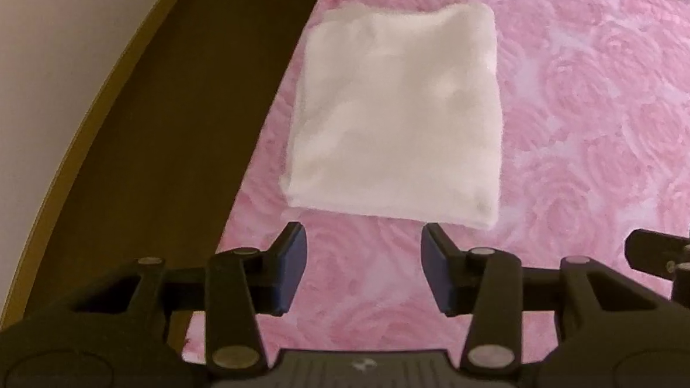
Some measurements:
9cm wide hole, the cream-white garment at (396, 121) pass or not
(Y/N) N
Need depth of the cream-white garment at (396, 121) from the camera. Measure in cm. 45.3cm
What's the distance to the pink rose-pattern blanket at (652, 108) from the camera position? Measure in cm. 53.1cm
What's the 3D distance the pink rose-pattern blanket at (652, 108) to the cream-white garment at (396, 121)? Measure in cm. 38.5cm
